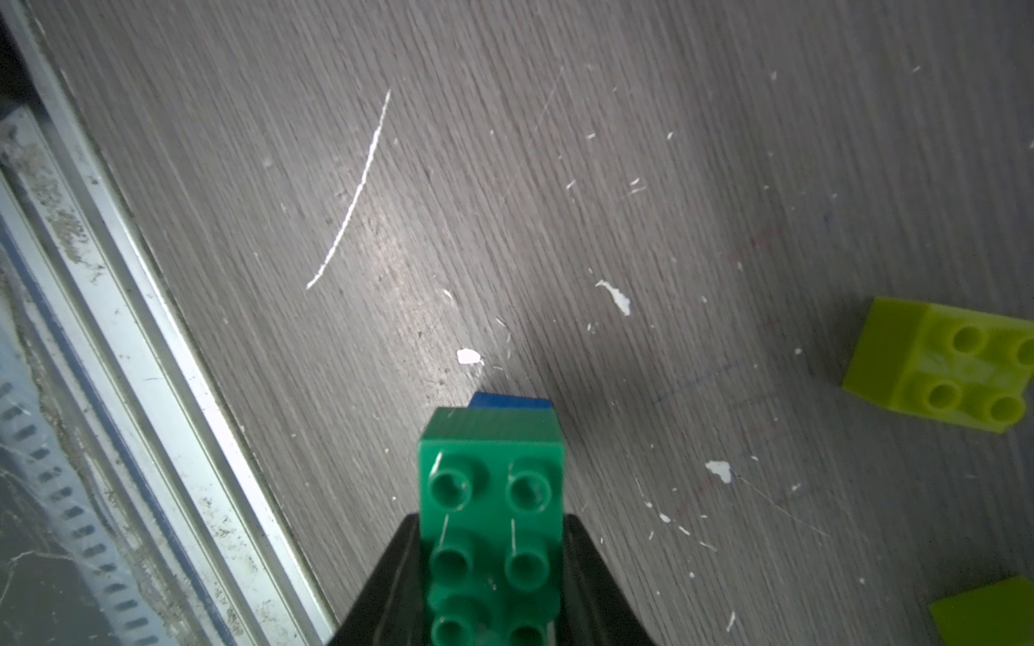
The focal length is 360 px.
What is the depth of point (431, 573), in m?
0.076
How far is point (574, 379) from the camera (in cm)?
14.1
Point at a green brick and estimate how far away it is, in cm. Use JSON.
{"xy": [490, 461], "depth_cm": 7.8}
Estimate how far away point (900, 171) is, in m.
0.114
